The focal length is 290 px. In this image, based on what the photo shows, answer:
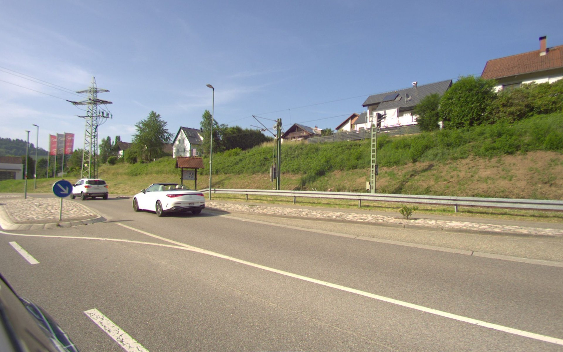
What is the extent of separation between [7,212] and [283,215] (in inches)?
461

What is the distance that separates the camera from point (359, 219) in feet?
32.2

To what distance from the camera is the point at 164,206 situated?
11.7 metres

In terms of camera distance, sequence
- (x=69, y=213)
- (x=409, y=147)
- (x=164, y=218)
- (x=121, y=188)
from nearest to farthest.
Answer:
(x=164, y=218), (x=69, y=213), (x=409, y=147), (x=121, y=188)

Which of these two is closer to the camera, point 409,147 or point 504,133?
point 504,133

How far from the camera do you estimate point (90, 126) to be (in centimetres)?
3765

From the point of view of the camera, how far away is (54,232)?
27.7 feet

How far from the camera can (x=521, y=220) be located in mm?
9747

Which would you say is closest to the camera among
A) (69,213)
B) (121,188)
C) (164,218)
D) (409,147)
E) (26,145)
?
(164,218)

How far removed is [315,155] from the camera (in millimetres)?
36968

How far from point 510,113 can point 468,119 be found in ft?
9.78

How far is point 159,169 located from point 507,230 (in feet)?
206

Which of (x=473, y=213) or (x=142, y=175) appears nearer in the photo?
(x=473, y=213)

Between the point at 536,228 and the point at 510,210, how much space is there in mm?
3880

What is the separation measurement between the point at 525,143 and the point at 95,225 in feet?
88.6

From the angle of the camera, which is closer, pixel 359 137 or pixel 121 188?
pixel 121 188

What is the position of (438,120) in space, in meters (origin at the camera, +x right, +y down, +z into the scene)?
(16.46, -5.43, 29.88)

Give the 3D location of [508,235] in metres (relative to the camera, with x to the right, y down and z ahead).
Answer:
(5.82, 1.49, 7.36)

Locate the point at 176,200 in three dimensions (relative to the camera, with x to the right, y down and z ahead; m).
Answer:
(-3.79, 0.93, 11.00)

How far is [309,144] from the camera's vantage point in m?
41.7

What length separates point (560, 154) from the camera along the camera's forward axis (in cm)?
1909

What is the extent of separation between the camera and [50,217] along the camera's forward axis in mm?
10496

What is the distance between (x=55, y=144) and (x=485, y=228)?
5792 centimetres
